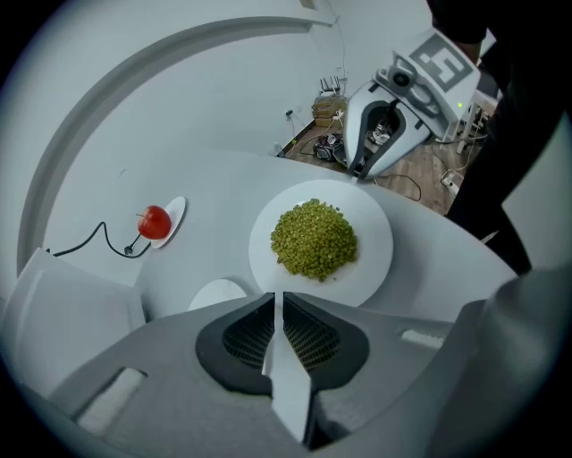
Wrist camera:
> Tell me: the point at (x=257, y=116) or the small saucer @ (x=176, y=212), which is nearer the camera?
The small saucer @ (x=176, y=212) is closer.
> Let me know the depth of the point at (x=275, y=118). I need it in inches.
Around 47.4 inches.
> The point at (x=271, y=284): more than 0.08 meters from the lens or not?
Yes
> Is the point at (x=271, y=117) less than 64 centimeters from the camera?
No
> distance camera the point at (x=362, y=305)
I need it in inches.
That's 4.2 inches.
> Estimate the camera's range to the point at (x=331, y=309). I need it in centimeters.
Estimated at 7.1 centimeters.
